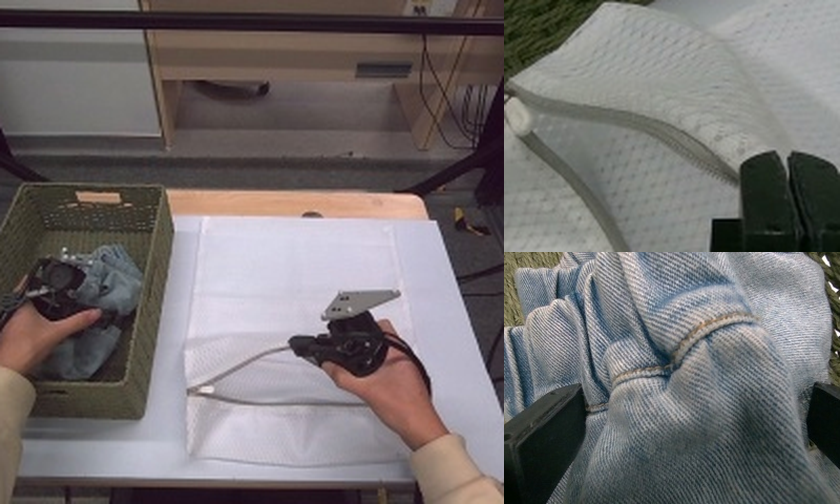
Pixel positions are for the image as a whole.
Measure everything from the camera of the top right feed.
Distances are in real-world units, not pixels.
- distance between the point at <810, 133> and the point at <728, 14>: 10 centimeters
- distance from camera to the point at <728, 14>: 30 centimeters
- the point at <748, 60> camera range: 27 centimeters
